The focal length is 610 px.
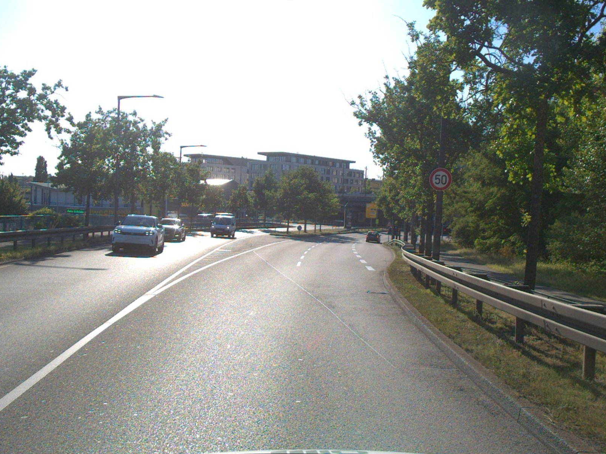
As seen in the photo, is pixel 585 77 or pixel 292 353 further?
pixel 585 77

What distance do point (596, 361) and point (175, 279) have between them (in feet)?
38.8

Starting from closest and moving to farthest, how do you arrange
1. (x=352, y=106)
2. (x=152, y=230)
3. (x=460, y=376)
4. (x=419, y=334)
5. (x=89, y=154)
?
1. (x=460, y=376)
2. (x=419, y=334)
3. (x=352, y=106)
4. (x=152, y=230)
5. (x=89, y=154)

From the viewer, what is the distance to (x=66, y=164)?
3233 centimetres

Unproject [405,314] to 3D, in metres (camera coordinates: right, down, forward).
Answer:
(1.91, 1.56, 11.50)

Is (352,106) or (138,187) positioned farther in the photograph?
(138,187)

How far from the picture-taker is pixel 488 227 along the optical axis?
42.9m

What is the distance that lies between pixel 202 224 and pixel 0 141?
2131 inches

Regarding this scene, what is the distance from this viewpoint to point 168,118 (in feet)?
147

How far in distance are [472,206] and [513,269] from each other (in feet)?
52.4

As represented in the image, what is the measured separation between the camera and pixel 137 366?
21.0ft

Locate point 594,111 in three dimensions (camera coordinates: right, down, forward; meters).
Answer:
(4.59, -1.73, 9.74)

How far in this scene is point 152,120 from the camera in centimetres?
4603

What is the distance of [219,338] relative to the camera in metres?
8.15

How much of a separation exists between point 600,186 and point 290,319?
12155 millimetres

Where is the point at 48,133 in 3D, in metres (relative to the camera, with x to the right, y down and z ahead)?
(-9.07, -3.18, 21.54)

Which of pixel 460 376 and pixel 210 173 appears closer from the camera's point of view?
pixel 460 376

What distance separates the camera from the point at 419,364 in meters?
7.23

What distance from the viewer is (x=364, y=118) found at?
22210 millimetres

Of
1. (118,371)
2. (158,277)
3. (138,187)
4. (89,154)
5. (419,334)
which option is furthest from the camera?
(138,187)

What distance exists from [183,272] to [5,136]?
754cm

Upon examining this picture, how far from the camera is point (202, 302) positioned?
11.6 metres

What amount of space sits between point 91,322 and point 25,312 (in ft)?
4.58
